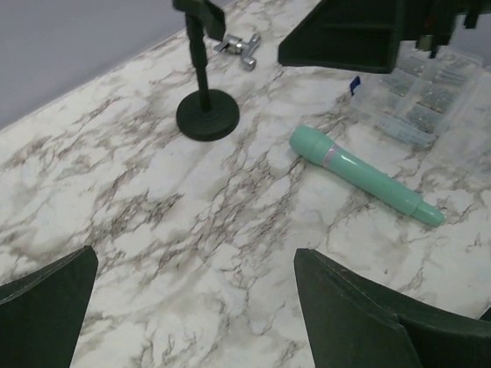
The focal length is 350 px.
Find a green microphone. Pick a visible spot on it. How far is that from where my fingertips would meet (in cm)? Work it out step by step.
Where the fingertips would meet: pixel (197, 257), depth ≈ 14.9 cm
Green microphone: pixel (310, 143), depth ≈ 50.5 cm
Forward = object depth - fingertip depth = 50.5 - 14.9 = 35.6 cm
Right of the fingertips ≈ 15.1 cm
Down from the fingertips ≈ -12.2 cm
Total distance = √(forward² + right² + down²) = √(35.6² + 15.1² + (-12.2)²) = 40.5 cm
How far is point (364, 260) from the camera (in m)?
0.455
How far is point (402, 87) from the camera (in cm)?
57.6
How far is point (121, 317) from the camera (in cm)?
44.9
